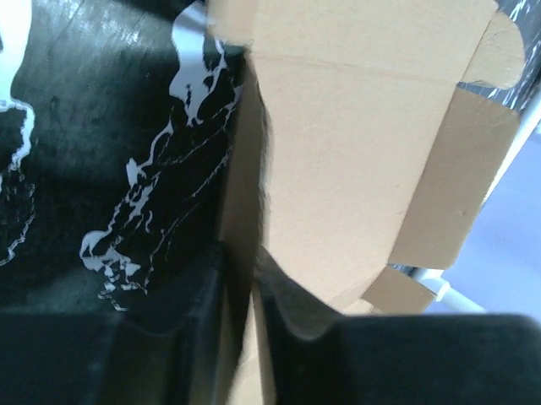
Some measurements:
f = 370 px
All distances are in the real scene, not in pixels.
### What's the length of the vector from point (161, 183) to point (194, 147)? Tell me briefly.
My estimate is 1.9 cm.

### What's the length of the vector from point (532, 70) to point (333, 45)? Tell me briefly.
My estimate is 47.8 cm.

### What's the length of the vector from point (450, 117) to point (524, 359)? Tell me briefly.
My estimate is 32.4 cm.

### Is point (194, 147) further away from the camera than point (333, 45)? Return a boolean.
false

### Camera distance of point (524, 359)? Tell me briefly.
Depth: 3.3 cm.

